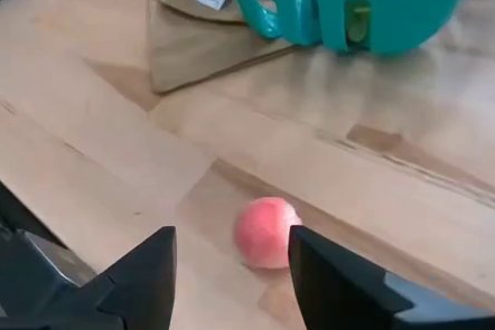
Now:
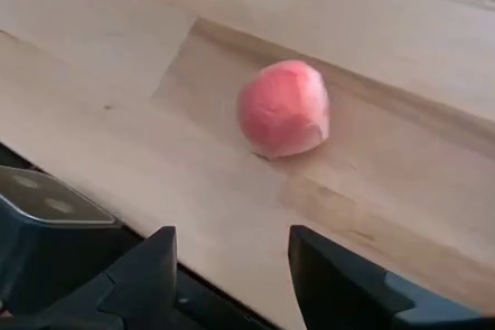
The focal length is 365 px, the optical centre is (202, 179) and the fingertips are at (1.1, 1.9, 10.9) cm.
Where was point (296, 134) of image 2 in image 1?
[271, 251]
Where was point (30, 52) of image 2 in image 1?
[89, 164]
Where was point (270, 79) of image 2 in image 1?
[258, 208]
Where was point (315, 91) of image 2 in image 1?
[288, 220]
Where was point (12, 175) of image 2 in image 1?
[58, 250]
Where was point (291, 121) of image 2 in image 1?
[268, 241]
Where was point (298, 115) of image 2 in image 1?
[273, 237]
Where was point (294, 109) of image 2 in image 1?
[271, 232]
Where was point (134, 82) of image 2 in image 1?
[161, 197]
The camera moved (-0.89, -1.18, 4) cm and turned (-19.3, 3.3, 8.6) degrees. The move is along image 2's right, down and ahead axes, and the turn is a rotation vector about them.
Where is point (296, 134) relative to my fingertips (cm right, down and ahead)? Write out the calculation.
In image 1: (271, 251)
Lens distortion: small
With the camera's turn undone = (271, 251) rotated by (19.3, -3.3, -8.6) degrees = (250, 118)
Parallax in x = 250 - 296 = -46 px
Pixels from centre = 250 - 202 = 48 px
Depth = (focal length · move right - pixels from centre · move ahead) / parallax = (365 · (-0.89) - 48 · 4) / (-46) = (-324.85 - 192) / (-46) = -516.85 / (-46) = 11.2 cm
Right of the camera = (x - centre x) · depth / focal length = (296 - 202) · 11.2 / 365 = 2.9 cm
Down from the camera = (y - centre y) · depth / focal length = (134 - 179) · 11.2 / 365 = -1.4 cm
From the fingertips = (right, down, depth) - fingertips = (2.9, -1.4, 11.2) - (1.1, 1.9, 10.9) = (1.8, -3.3, 0.3) cm
Between the fingers? no
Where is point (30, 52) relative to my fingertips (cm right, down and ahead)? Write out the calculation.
In image 1: (89, 164)
Lens distortion: small
With the camera's turn undone = (89, 164) rotated by (19.3, -3.3, -8.6) degrees = (46, 54)
Parallax in x = 46 - 30 = 16 px
Pixels from centre = 46 - 202 = -156 px
Depth = (focal length · move right - pixels from centre · move ahead) / parallax = (365 · (-0.89) - (-156) · 4) / 16 = (-324.85 - (-624)) / 16 = 299.15 / 16 = 18.7 cm
Right of the camera = (x - centre x) · depth / focal length = (30 - 202) · 18.7 / 365 = -8.8 cm
Down from the camera = (y - centre y) · depth / focal length = (52 - 179) · 18.7 / 365 = -6.5 cm
From the fingertips = (right, down, depth) - fingertips = (-8.8, -6.5, 18.7) - (1.1, 1.9, 10.9) = (-9.9, -8.4, 7.8) cm
Between the fingers? no
